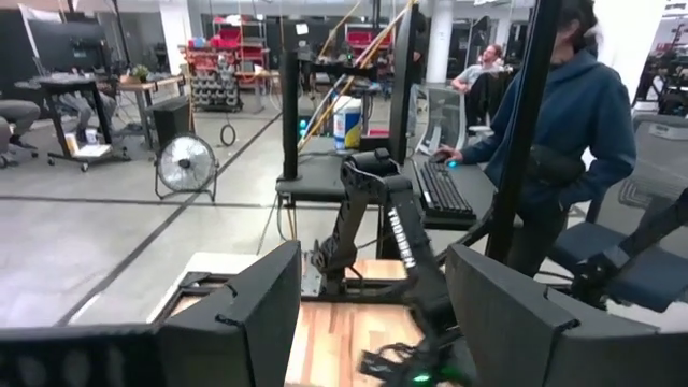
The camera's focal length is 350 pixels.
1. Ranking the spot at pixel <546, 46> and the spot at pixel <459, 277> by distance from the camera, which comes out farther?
The spot at pixel <546, 46>.
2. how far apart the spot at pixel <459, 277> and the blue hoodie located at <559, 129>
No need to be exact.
128 centimeters.
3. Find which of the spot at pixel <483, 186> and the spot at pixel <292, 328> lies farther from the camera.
The spot at pixel <483, 186>.
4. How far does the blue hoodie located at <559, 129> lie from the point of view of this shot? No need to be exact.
116 centimeters.
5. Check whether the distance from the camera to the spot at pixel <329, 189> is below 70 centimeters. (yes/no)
No.
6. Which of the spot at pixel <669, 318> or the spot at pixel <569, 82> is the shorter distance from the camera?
The spot at pixel <569, 82>.
